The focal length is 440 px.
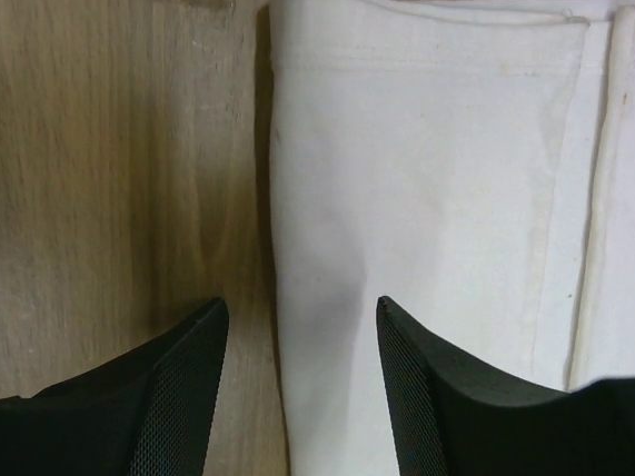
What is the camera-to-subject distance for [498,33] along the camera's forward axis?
16.0cm

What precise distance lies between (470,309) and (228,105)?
0.127 metres

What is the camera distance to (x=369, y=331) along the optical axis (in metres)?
0.169

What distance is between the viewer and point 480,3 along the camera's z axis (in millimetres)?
158

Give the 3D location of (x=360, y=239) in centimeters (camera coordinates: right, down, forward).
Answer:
(1.6, 0.1, 15.8)

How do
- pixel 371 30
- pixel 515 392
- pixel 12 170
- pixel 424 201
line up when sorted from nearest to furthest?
pixel 515 392
pixel 12 170
pixel 371 30
pixel 424 201

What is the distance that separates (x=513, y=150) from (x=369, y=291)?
8.1 centimetres

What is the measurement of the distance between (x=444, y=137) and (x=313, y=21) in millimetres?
62

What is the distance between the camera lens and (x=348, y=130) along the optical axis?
0.484 ft

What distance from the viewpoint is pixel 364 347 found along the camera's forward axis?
6.68 inches

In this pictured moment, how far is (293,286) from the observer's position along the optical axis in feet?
0.495

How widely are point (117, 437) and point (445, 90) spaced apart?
146 millimetres

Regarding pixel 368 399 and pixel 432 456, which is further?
pixel 368 399

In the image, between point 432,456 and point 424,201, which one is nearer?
point 432,456

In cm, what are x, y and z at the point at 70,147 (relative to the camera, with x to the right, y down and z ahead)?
(-7.1, -2.6, 12.4)

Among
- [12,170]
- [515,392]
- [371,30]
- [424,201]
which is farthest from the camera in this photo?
[424,201]

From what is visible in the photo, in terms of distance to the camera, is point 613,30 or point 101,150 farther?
point 613,30

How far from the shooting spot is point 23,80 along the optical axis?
0.117 meters

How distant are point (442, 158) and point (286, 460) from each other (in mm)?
136

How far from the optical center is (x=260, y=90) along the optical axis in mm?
139

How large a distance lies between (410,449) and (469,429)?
0.043m

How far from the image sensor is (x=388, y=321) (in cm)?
12.3

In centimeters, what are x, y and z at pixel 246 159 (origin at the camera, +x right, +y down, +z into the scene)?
(-2.3, -2.5, 14.2)
